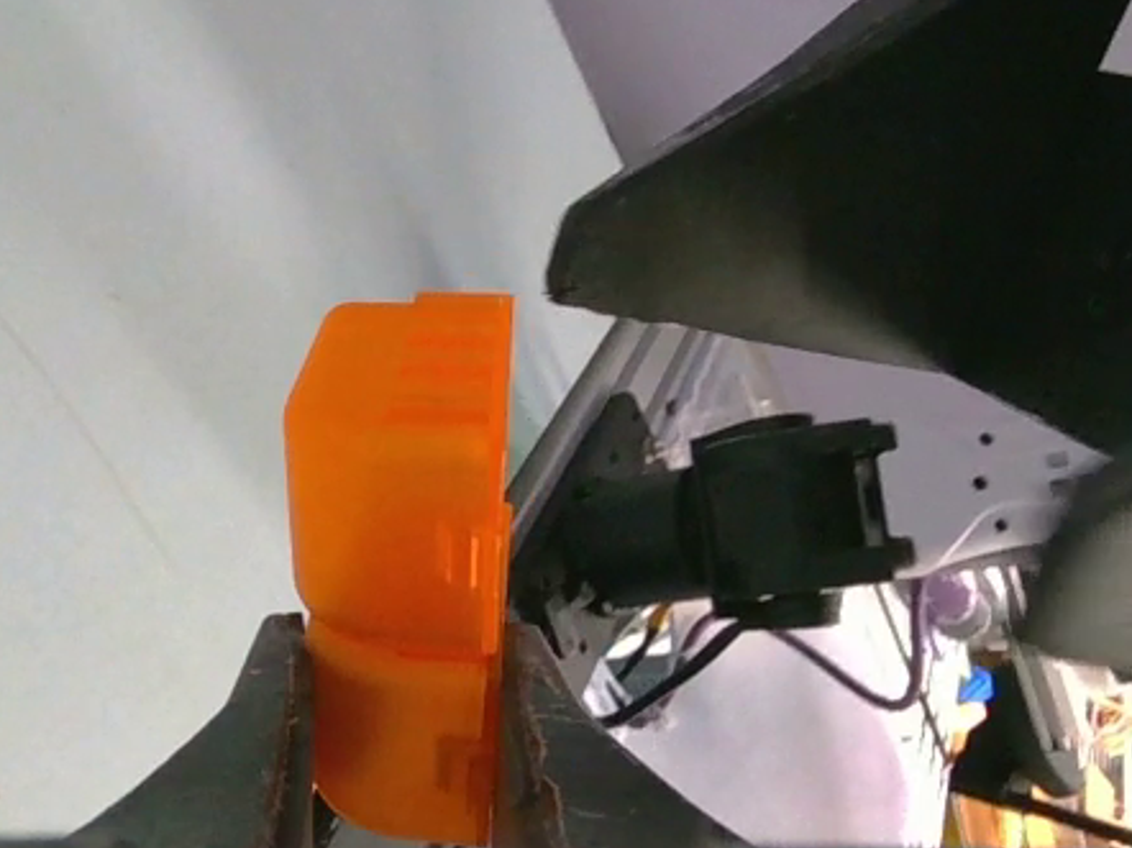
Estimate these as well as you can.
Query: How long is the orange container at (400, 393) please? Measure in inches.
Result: I'd put the orange container at (400, 393) at 2.3 inches.
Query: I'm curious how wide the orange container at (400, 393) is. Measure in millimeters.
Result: The orange container at (400, 393): about 22 millimeters.
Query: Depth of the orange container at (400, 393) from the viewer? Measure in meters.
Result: That's 0.113 meters.
